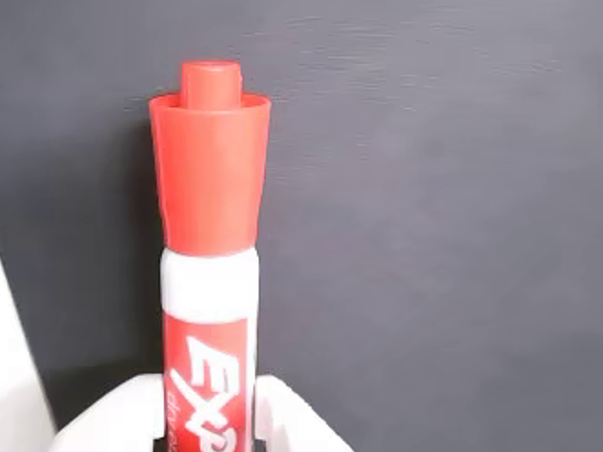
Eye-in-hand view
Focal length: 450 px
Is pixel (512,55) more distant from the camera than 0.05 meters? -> yep
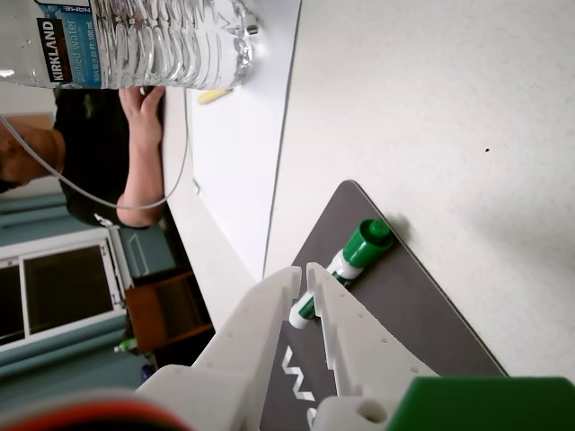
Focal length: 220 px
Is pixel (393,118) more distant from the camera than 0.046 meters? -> yep
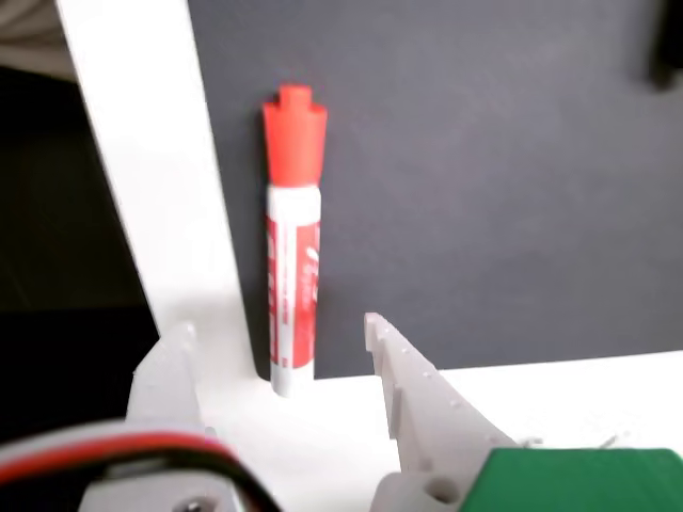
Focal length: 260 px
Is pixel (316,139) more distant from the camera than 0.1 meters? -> nope
